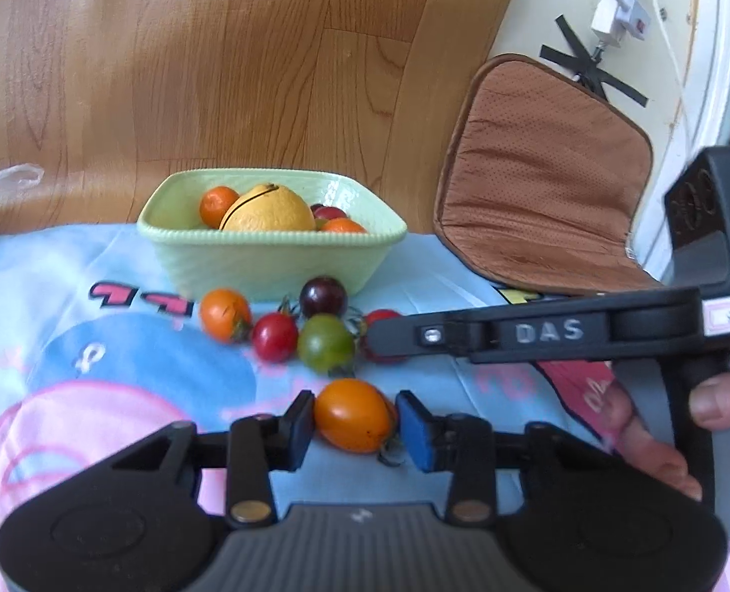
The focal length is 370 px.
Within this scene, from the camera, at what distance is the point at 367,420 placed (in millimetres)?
134

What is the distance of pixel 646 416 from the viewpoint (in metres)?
0.11

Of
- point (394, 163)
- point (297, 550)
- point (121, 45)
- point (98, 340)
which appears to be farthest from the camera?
point (394, 163)

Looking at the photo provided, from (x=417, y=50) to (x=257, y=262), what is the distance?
0.27 m

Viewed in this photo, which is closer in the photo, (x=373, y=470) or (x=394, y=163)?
(x=373, y=470)

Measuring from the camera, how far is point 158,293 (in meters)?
0.21

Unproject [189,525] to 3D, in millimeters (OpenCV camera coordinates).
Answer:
(-30, 38, 49)

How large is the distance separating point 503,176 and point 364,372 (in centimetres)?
31.2

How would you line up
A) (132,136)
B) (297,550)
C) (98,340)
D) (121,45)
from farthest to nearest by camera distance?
(132,136), (121,45), (98,340), (297,550)

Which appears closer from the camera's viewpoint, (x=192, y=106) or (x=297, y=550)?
(x=297, y=550)

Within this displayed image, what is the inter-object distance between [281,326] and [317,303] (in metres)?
0.03

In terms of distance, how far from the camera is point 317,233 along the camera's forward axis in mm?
195

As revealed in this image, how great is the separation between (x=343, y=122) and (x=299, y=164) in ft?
0.20

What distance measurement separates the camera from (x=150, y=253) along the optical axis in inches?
9.60

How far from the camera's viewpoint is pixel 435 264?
318mm

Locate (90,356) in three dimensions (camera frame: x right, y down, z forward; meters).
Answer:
(-0.141, 0.029, 0.153)

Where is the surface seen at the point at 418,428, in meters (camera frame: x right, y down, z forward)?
(0.017, 0.042, 0.113)

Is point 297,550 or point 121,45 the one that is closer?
point 297,550

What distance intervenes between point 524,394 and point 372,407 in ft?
0.33

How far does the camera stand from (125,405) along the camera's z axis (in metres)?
0.14

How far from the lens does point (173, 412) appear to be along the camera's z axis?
0.14 m

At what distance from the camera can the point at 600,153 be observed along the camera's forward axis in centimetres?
39.5

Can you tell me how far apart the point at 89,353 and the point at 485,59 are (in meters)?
0.42
